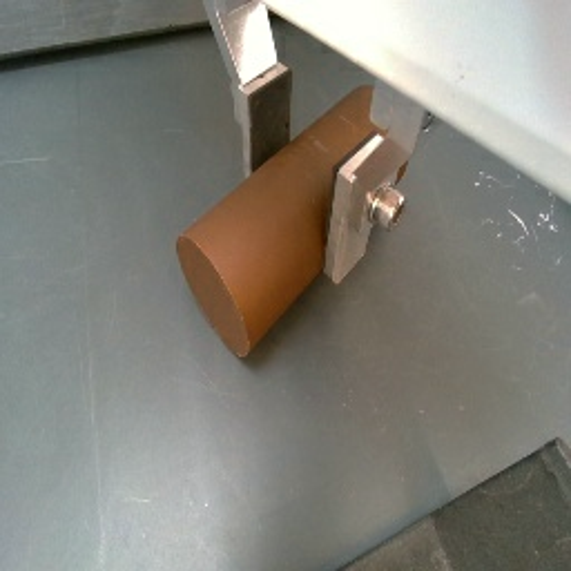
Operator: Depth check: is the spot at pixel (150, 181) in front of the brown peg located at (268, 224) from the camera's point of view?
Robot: No.
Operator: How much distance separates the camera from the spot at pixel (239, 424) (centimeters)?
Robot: 12.8 cm.
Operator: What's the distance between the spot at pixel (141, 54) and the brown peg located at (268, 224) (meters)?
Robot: 0.170 m.
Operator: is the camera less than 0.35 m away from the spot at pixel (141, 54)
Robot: Yes.
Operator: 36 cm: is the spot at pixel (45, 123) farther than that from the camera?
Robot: No.
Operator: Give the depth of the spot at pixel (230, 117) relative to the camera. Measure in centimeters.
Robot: 20.6 cm.
